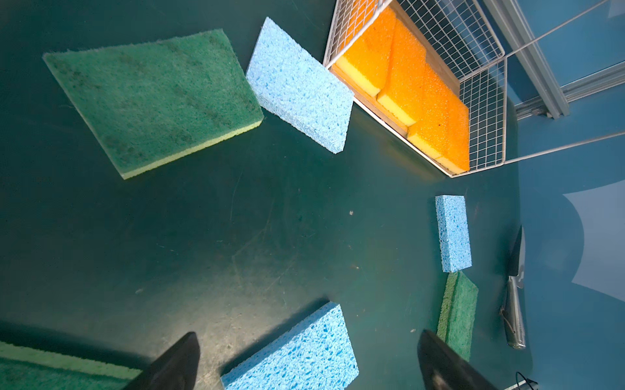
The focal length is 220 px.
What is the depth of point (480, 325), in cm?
41.3
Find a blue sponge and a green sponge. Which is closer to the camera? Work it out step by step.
Blue sponge: at (298, 90), depth ≈ 21.7 cm
Green sponge: at (163, 98), depth ≈ 15.2 cm
Comparison: 15.2 < 21.7
Closer to the camera: green sponge
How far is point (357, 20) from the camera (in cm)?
21.5
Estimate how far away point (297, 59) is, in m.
0.218
